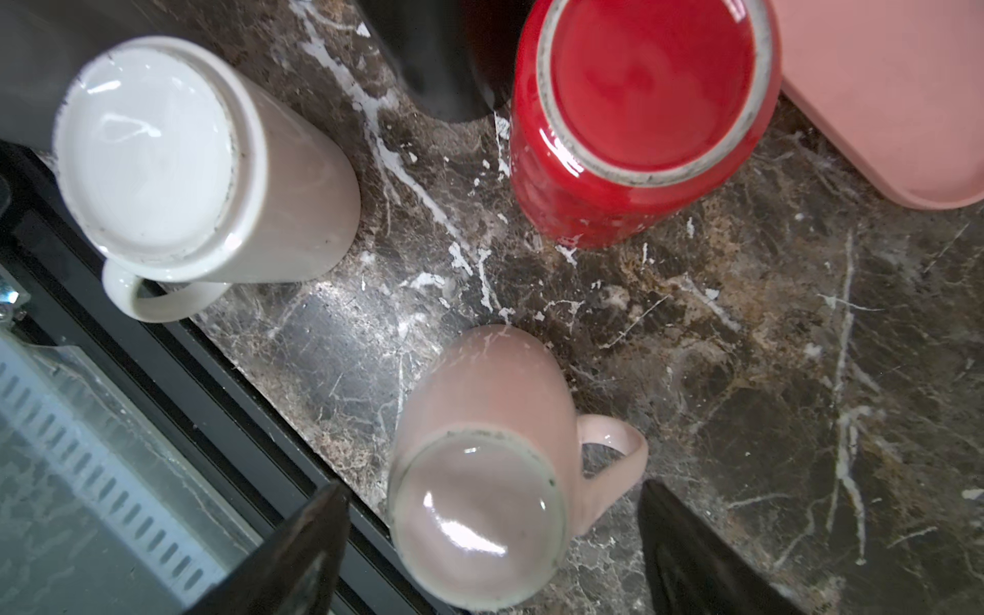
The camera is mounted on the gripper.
The gripper needs to line up with the glossy red ceramic mug located at 647,93; what side-to-side move does that take? Answer in a sentence.
Answer:
It comes to 4.8cm right.
In the tool frame, what's the up-or-down component of the offset to the glossy red ceramic mug located at 647,93 from the tool axis? Tell me briefly.
Answer:
About 9.5cm up.
What forward advance puts the fingertips level with the glossy red ceramic mug located at 647,93? Tell me briefly.
Answer:
About 6.1cm.
